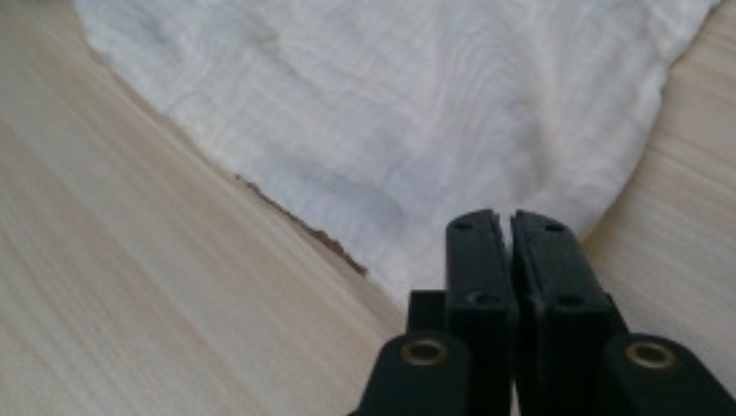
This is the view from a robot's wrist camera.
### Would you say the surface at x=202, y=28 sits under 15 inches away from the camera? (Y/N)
Y.

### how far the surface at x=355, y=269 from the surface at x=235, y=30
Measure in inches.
4.3

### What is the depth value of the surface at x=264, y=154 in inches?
7.2

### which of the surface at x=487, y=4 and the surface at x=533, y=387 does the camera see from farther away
surface at x=487, y=4

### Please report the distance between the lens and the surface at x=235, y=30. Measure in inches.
8.5

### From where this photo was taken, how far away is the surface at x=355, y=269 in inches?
6.0

